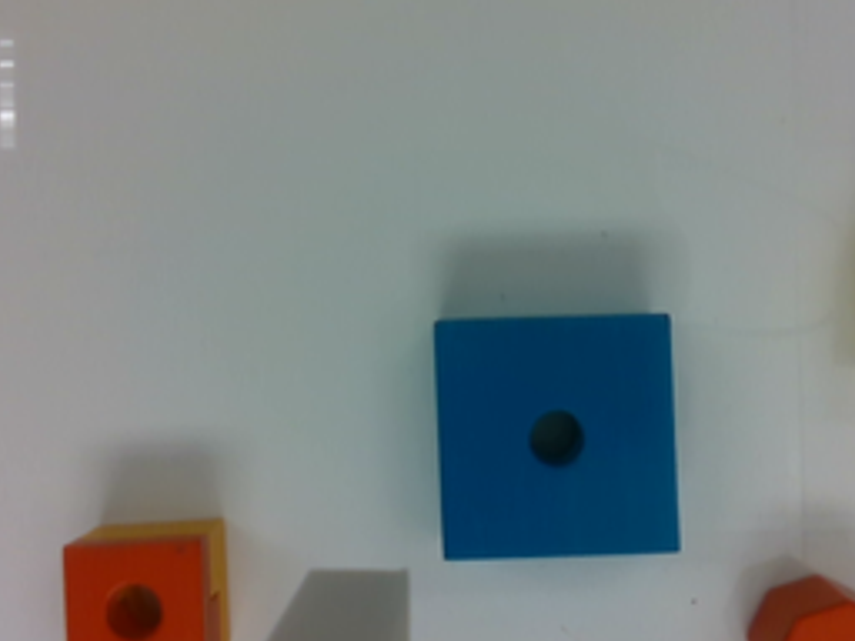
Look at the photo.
How far is the blue block seen at (556, 405) from where the picture was taken? [centimeters] Roughly is fine. Reply in plain English.
About 30 centimeters.
Estimate the blue block seen at (556, 405)'s real width, not how big it looks in the image. [centimeters] Roughly is fine. Reply in plain English.
I'd put it at 7 centimeters.
